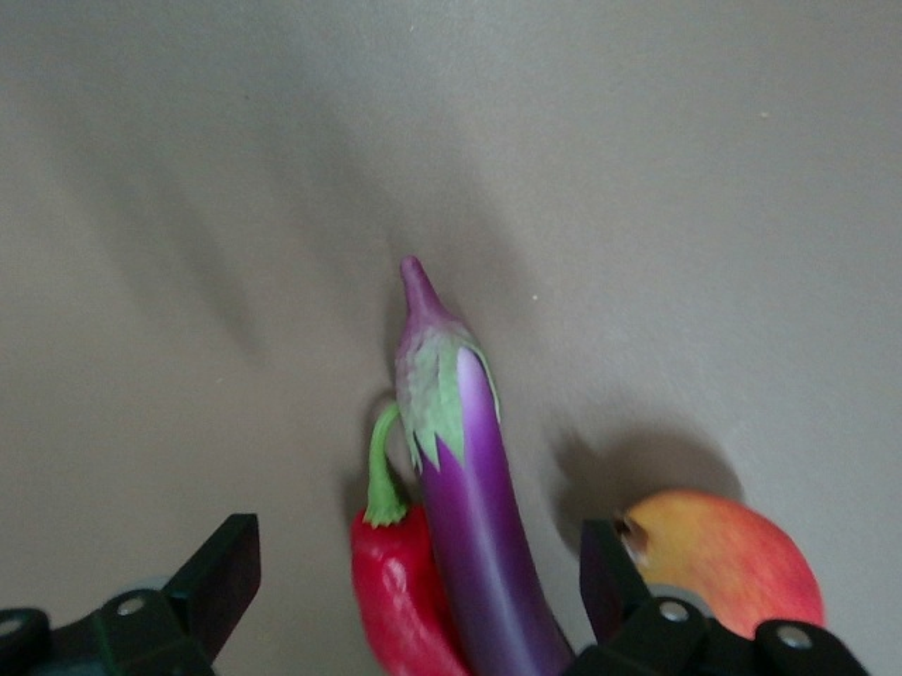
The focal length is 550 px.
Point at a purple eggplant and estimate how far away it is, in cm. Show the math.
Pixel: (509, 630)
Edge pixels: (420, 485), (506, 459)
Apparent size = sqrt((506 - 420)**2 + (485 - 459)**2) = 90 px
Real size ~ 3.2 cm
Depth = focal length * real size / apparent size = 550 * 3.2 / 90 = 19.6 cm
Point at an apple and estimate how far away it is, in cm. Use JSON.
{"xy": [696, 541], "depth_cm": 20.1}
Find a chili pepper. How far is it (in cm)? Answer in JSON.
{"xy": [402, 602], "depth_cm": 21.1}
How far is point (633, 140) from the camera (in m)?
0.204
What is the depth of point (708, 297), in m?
0.217
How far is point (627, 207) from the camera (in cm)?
21.1
